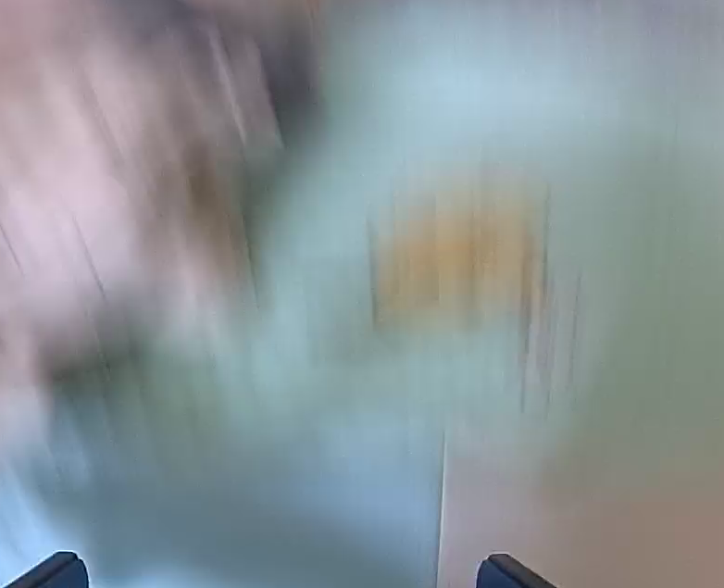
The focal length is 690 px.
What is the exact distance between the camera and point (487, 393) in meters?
0.236

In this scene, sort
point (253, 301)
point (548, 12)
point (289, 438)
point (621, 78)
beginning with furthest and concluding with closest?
point (548, 12) → point (621, 78) → point (253, 301) → point (289, 438)

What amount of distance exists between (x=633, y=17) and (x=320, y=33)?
11.82 inches

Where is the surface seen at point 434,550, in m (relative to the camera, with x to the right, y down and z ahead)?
(0.022, 0.072, 0.188)

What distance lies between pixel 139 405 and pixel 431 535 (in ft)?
0.376

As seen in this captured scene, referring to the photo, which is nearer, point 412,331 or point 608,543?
point 608,543

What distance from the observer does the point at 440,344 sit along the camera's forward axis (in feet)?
0.845

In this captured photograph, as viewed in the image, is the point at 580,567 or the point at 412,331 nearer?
the point at 580,567

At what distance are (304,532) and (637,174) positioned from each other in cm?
26.9

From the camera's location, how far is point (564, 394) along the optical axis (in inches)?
9.24

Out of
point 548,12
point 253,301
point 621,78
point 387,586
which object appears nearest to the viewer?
point 387,586

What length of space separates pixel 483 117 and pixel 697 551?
29.5 cm

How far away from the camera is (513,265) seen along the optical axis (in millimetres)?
294

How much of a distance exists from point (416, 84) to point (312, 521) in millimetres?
339

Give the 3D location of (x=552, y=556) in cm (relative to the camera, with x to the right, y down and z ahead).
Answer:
(5.6, 7.3, 18.4)

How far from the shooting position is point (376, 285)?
11.30 inches

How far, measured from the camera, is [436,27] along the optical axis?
0.560m

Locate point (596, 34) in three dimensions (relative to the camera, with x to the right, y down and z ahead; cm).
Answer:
(20.4, -22.8, 54.9)

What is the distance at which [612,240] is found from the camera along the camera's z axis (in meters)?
0.307

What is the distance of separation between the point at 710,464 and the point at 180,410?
184mm

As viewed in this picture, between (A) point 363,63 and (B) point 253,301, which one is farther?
(A) point 363,63

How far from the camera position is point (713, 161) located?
0.368m

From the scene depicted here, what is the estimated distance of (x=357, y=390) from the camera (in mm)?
240
